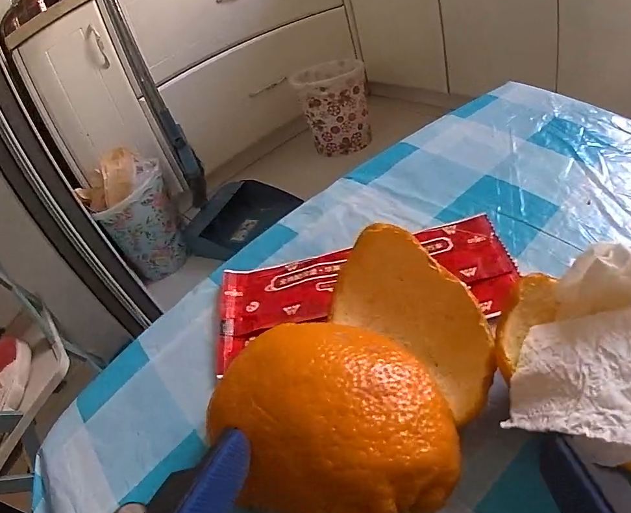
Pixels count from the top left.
I wonder if the point at <404, 95> is further away from the camera than the point at <84, 203>.
Answer: yes
At what distance from the camera does the point at <180, 183> appear in m? A rough figure will do.
Answer: 0.98 m
Is the separation between the point at <306, 317> and the camera under 0.1 m?
Answer: no
Tell me: the point at <429, 271> or the point at <221, 475>, which is nearer the camera?
Answer: the point at <221, 475>
Please tell me the depth of the point at <82, 242> as seen from the camera. Report lengths in m. A rough figure will do.
Answer: 0.46 m
Straight-line distance, the point at <221, 475> to the point at <82, 242> in m? A rough figure will do.
Answer: 0.47 m
